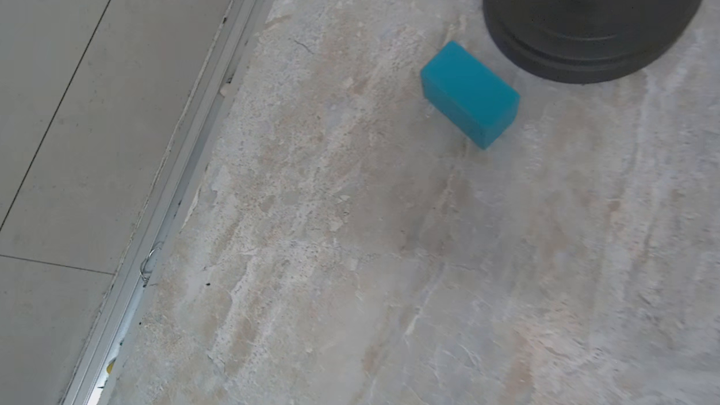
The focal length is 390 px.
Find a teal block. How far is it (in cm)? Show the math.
Location: (469, 95)
Edge pixels: (431, 59), (506, 127)
Apparent size = √((506 - 431)² + (127 - 59)²) = 101 px
True size ≈ 5.3 cm
Distance = focal length · true size / apparent size = 390 · 5.3 / 101 = 20.5 cm
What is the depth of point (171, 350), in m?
0.24
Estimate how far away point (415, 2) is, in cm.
24.8
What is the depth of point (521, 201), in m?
0.20
